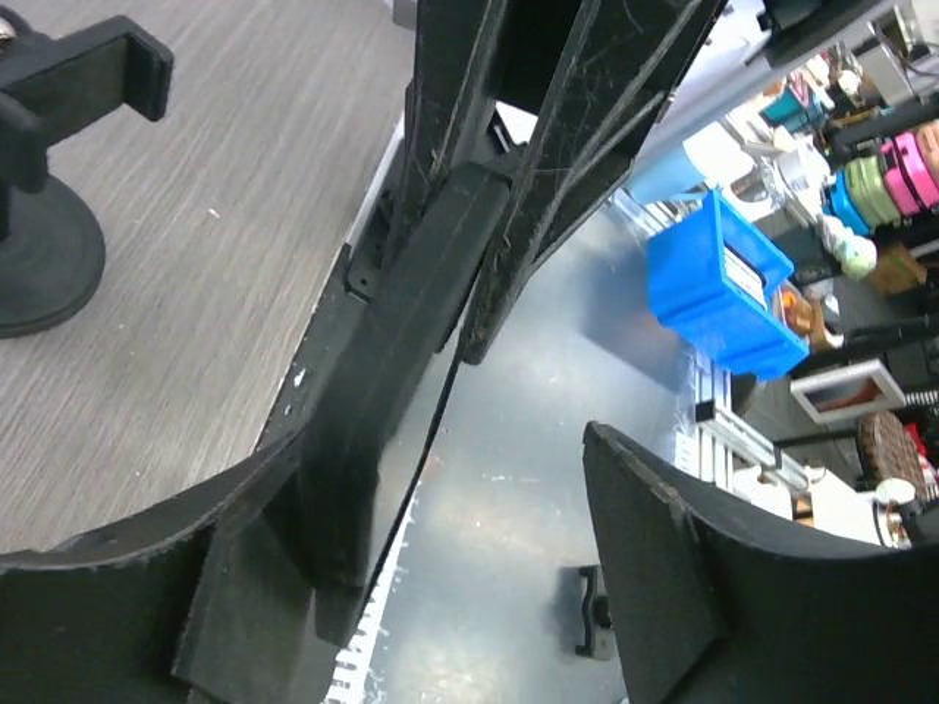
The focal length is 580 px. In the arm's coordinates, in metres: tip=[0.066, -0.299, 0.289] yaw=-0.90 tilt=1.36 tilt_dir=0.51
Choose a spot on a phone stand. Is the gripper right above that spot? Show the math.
Phone stand: pixel (44, 222)
Going straight down, the gripper lands at: (187, 536)
Error right in the image ≈ -0.118 m
Error up in the image ≈ 0.169 m
Image right, in the arm's axes = (cos(yaw), sin(yaw)) = (cos(-0.90), sin(-0.90)) = (0.622, -0.783)
Image up, in the arm's axes = (-sin(yaw), cos(yaw)) = (0.783, 0.622)
Move = error right × image right + error up × image up = -0.118 × (0.622, -0.783) + 0.169 × (0.783, 0.622) = (0.059, 0.198) m
Target = tip + move = (0.066, -0.299) + (0.059, 0.198) = (0.125, -0.101) m
Distance to move = √(0.059² + 0.198²) = 0.207 m
Lined up (within 0.02 m)? 0.207 ≥ 0.02, so no
